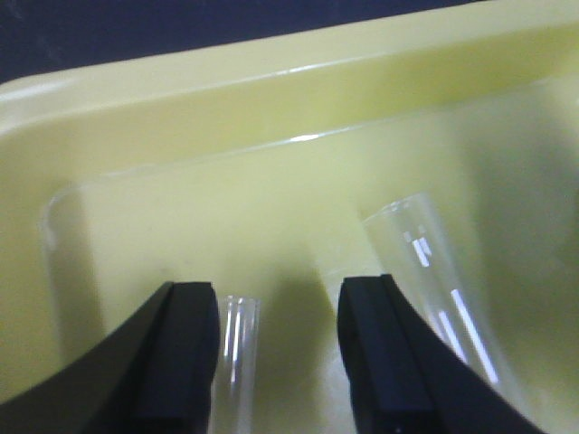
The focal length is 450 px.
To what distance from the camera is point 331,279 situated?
0.563 ft

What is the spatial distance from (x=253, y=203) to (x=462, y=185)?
8.8 centimetres

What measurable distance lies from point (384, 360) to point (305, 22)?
169mm

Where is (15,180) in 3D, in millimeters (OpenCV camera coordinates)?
(-85, -6, 144)

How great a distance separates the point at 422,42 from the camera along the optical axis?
0.533 ft

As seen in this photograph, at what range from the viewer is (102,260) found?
0.166 metres

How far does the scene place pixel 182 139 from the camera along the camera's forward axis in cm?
16.9

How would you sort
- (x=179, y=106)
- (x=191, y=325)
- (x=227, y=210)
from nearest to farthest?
(x=191, y=325)
(x=179, y=106)
(x=227, y=210)

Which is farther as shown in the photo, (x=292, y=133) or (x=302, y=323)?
(x=292, y=133)

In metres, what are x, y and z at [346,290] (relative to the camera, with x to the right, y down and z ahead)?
(0.015, 0.021, 0.100)

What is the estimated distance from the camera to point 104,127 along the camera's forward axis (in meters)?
0.151

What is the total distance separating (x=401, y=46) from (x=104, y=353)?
13.8cm

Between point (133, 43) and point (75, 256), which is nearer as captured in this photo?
point (75, 256)

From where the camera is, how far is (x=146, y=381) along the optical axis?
0.245 feet

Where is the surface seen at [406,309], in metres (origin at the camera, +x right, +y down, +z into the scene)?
(0.027, 0.023, 0.094)

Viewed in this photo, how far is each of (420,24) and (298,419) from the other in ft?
0.482

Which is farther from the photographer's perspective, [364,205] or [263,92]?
[364,205]

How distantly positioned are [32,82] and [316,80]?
94 millimetres

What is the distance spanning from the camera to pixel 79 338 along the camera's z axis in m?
0.150

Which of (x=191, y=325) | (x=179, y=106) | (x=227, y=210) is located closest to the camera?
(x=191, y=325)

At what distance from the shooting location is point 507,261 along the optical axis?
17.9 centimetres

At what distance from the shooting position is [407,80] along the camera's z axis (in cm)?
17.7

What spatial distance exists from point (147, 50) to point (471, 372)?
0.172 metres
